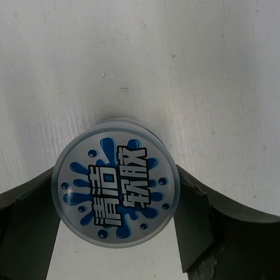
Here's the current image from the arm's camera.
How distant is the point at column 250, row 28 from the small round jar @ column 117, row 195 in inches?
About 6.3 inches apart.
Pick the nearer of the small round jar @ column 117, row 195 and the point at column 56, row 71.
Looks like the small round jar @ column 117, row 195.
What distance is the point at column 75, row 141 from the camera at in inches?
4.1 inches, roughly.
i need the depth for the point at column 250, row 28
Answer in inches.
Around 6.9 inches.
